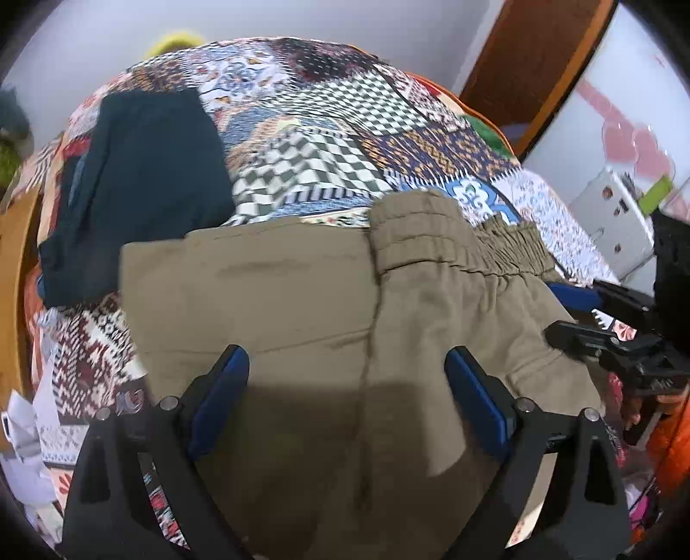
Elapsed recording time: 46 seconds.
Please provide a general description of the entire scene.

The photo looks down at a surface covered with a colourful patchwork-patterned cloth, on which an olive-brown garment and a dark folded cloth are lying. The black jaws of a gripper with blue pads extend into the foreground, and another black gripper device is visible at the right. A pale wall and a brown panel appear in the background.

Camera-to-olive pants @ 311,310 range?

The camera is 12.1 cm from the olive pants @ 311,310.

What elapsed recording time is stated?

The stated elapsed recording time is 46 seconds.

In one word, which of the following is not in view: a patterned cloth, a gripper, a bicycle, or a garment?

Bicycle

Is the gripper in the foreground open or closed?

The gripper in the foreground is open.

